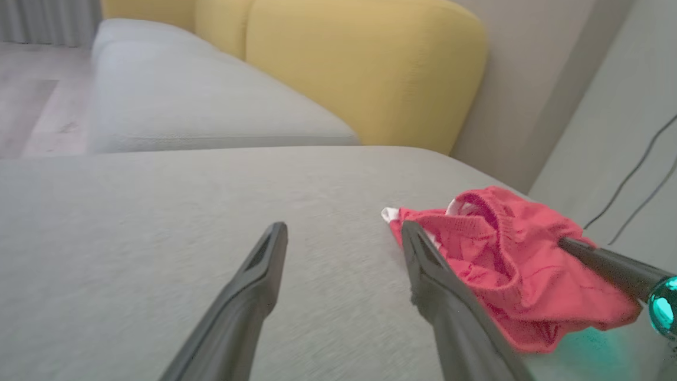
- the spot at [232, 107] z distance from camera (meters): 0.635
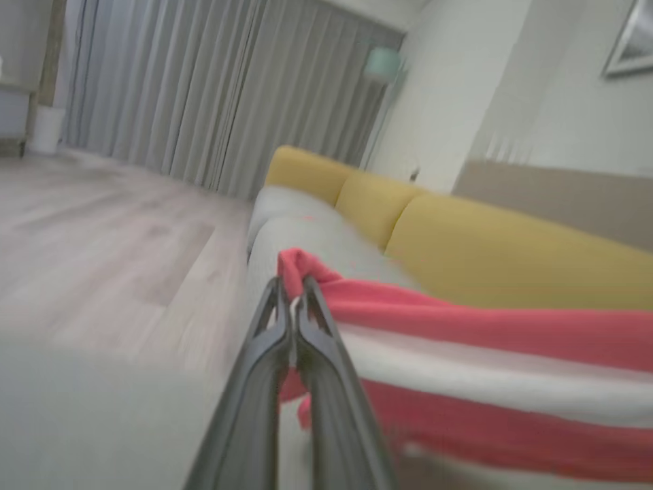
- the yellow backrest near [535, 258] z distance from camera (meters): 0.865
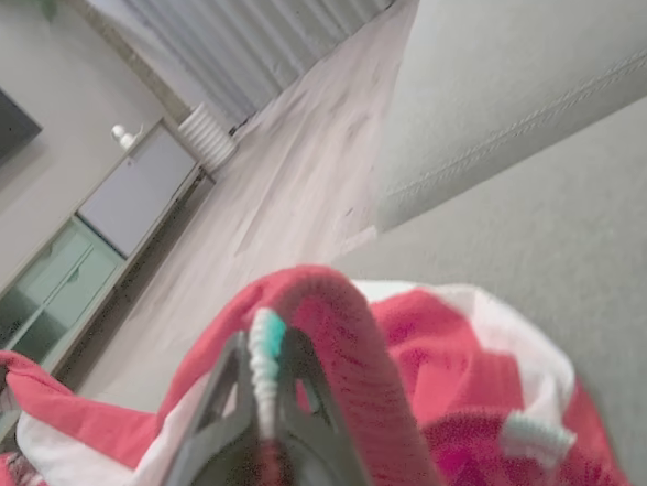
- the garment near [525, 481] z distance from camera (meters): 0.177
